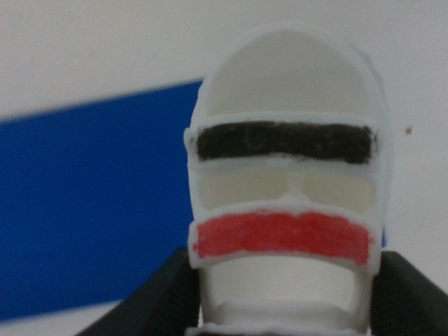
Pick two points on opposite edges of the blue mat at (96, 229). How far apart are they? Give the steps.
Real size ≈ 9.0 cm
Edge pixels: (71, 108), (111, 300)
Apparent size = √((111 − 71)² + (300 − 108)²) = 196 px
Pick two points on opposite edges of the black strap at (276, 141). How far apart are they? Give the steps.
Real size ≈ 4.0 cm
Edge pixels: (197, 140), (370, 143)
Apparent size = √((370 − 197)² + (143 − 140)²) = 173 px
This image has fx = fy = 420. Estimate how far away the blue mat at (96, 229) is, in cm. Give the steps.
Depth = focal length × real size / apparent size = 420 × 9.0 / 196 = 19.3 cm
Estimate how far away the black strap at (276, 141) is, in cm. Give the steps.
Depth = focal length × real size / apparent size = 420 × 4.0 / 173 = 9.7 cm
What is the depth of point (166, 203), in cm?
19.2
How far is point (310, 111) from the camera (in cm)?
9.7
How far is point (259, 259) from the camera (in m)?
0.090
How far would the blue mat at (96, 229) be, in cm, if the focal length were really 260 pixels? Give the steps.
Depth = focal length × real size / apparent size = 260 × 9.0 / 196 = 11.9 cm
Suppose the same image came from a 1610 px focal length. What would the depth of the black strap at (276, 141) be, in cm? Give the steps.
Depth = focal length × real size / apparent size = 1610 × 4.0 / 173 = 37.2 cm
